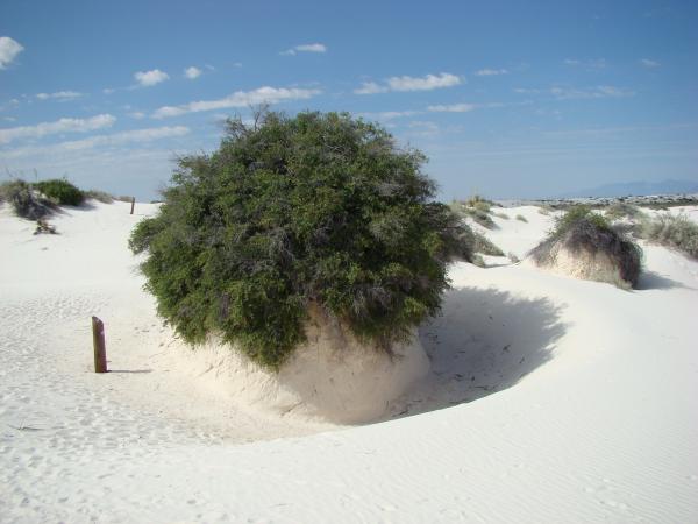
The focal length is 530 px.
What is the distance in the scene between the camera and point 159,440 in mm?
8070

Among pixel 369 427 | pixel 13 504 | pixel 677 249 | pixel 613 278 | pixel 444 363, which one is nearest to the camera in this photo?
pixel 13 504

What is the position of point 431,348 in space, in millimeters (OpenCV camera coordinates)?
(2212, 2337, 14211)

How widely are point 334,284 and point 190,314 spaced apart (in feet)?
11.0

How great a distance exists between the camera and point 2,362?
10820mm

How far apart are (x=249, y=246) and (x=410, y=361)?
4.54 m

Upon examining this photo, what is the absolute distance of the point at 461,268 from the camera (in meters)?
18.7

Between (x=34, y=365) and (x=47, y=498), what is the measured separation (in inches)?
271

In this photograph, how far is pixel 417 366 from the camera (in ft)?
39.6

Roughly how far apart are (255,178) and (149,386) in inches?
194

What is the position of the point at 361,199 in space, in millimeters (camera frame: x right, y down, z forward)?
(237, -1208, 10227)

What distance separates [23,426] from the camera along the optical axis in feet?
24.8

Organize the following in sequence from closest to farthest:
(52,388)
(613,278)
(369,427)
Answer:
(369,427) < (52,388) < (613,278)

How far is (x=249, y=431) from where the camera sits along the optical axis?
9477 mm

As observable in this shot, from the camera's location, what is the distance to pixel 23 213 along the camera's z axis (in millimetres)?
30734

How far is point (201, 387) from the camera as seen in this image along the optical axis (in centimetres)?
1105

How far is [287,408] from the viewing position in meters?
10.2

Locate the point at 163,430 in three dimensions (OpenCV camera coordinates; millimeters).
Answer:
(-3076, 2787, 8734)

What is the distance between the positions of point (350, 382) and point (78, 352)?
22.3 feet

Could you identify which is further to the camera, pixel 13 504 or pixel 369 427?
pixel 369 427

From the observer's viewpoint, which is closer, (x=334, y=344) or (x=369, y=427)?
(x=369, y=427)

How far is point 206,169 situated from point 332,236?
11.1 feet

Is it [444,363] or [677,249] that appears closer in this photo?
[444,363]
